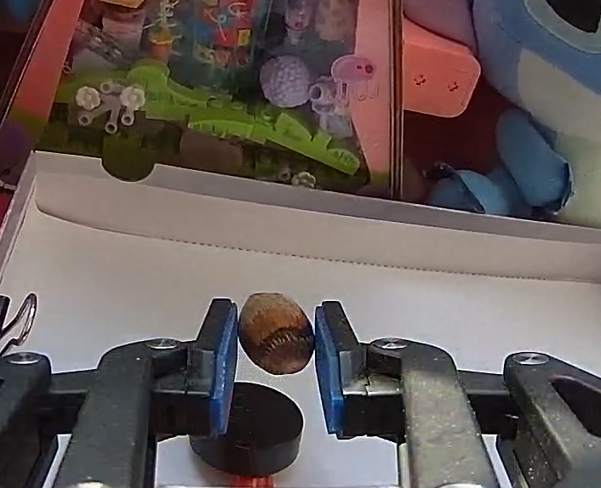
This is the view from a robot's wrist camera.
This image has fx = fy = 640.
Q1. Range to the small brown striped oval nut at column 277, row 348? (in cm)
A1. ~14.4 cm

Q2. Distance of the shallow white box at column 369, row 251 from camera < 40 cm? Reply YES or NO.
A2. YES

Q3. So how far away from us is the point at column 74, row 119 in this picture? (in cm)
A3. ~23.5 cm

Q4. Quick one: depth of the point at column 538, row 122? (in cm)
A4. ~27.7 cm

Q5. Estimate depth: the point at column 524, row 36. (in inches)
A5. ~9.5 in

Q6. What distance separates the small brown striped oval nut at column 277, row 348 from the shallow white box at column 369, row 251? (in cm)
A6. ~12.8 cm

